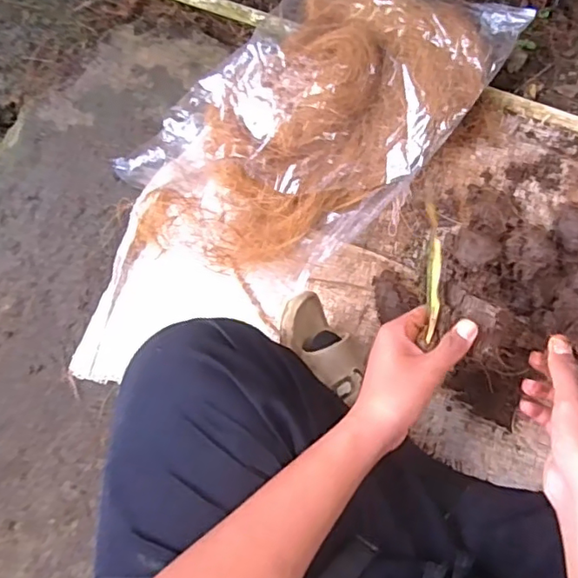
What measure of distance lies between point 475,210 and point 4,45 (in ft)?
2.42

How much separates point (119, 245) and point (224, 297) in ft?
0.48

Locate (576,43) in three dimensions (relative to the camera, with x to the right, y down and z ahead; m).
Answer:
(0.408, -0.348, 0.705)

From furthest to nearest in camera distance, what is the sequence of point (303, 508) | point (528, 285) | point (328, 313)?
point (328, 313) > point (528, 285) > point (303, 508)

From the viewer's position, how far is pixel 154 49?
2.621 ft

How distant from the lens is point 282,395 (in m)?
0.49

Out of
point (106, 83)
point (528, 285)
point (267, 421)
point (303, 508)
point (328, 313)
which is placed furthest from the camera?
point (106, 83)

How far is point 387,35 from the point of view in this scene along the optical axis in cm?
61.3

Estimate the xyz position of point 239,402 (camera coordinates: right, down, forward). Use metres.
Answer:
(-0.035, 0.087, 0.472)

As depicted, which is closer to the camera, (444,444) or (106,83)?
(444,444)

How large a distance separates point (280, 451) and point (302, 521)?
0.214 feet

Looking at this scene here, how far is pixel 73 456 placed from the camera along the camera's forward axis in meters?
0.74

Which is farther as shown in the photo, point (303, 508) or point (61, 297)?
point (61, 297)

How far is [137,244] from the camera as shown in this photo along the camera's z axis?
74.2 cm

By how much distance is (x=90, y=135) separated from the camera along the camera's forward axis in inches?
31.51

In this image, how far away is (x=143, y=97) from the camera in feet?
2.56

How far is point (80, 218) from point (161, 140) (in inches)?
6.63

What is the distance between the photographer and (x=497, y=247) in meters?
0.63

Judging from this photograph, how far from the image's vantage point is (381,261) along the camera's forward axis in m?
0.69

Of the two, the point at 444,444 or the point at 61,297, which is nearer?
the point at 444,444

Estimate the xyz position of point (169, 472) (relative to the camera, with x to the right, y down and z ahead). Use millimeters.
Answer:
(-85, 134, 460)

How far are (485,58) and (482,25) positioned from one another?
65 millimetres

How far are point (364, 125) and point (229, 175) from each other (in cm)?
17.4
